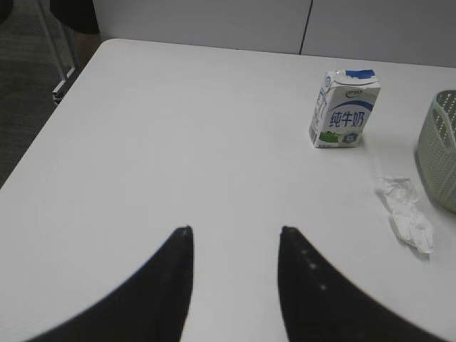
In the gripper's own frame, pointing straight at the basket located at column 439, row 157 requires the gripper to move down.
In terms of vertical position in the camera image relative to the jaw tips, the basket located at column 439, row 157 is further up.
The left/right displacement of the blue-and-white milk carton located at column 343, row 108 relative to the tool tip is 147 millimetres right.
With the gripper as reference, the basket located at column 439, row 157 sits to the right.
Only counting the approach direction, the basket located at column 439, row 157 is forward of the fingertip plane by 300 millimetres.
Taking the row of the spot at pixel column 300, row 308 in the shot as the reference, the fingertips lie above it.
